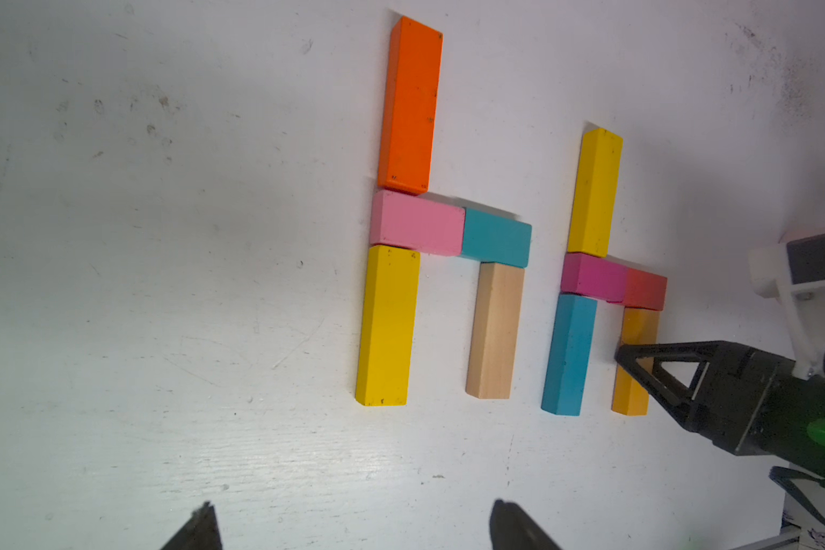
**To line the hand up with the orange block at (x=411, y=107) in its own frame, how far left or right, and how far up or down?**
28 mm right, 96 mm up

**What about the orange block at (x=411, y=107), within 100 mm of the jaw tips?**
No

